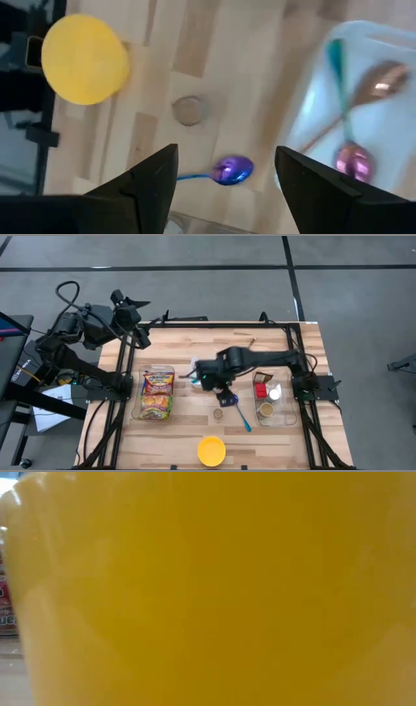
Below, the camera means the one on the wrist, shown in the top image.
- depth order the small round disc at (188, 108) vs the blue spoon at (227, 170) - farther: The blue spoon
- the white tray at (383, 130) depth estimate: 287 millimetres
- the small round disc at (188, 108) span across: 37 millimetres
